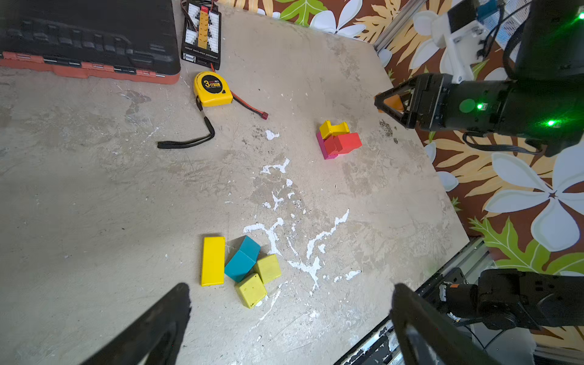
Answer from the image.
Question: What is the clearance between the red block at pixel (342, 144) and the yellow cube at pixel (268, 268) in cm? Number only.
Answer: 23

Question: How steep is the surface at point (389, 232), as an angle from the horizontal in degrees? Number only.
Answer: 0

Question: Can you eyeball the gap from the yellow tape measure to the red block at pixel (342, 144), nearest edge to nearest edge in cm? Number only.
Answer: 20

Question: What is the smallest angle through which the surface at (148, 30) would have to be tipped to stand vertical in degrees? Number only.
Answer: 89

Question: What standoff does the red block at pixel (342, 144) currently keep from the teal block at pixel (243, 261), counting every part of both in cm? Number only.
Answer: 23

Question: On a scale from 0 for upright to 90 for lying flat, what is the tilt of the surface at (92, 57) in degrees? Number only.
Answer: 15

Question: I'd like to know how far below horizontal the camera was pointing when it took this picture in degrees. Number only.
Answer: 55

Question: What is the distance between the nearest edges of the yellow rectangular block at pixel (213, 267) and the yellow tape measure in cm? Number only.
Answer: 21

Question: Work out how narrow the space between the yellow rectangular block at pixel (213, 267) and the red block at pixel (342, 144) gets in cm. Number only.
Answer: 26

